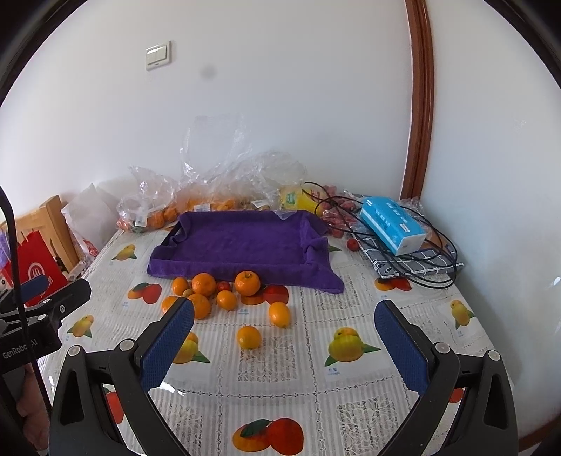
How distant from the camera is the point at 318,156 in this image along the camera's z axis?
2.014 ft

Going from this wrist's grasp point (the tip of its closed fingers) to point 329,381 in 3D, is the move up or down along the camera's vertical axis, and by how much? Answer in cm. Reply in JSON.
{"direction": "down", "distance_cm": 14.9}

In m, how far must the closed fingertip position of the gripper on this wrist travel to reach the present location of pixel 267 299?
0.241

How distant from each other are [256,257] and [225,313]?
0.477 ft

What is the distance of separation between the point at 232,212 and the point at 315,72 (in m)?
0.460

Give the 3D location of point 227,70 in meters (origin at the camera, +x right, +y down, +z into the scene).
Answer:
(-0.158, -0.467, 0.449)

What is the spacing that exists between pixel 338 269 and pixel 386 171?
0.435 m

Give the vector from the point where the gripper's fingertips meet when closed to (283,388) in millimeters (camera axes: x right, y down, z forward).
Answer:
(-2, 153, 97)

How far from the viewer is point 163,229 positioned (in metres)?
0.544

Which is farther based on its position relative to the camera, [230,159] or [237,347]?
[230,159]

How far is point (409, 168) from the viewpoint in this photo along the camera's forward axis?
1.989ft

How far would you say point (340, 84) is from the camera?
488 mm

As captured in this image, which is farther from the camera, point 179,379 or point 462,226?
point 462,226

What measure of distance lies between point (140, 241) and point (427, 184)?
0.876 m

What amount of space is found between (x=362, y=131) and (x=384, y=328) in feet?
2.069

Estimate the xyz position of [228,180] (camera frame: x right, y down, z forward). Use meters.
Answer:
(-0.137, -0.144, 0.505)

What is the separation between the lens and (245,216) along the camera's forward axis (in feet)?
1.785

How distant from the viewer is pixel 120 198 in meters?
0.631

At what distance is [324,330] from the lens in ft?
1.000

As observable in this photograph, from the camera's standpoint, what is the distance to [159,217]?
535 mm

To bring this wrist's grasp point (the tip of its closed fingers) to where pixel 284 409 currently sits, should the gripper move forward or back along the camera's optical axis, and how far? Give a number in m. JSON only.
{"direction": "forward", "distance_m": 0.074}

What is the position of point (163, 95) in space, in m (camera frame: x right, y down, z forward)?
(-0.363, -0.426, 0.464)

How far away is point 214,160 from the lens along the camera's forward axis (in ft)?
1.513

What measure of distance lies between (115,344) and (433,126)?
3.085ft

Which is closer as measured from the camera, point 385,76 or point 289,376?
point 289,376

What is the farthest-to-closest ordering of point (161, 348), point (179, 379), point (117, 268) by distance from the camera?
1. point (117, 268)
2. point (179, 379)
3. point (161, 348)

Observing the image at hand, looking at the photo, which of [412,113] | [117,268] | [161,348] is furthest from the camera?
[412,113]
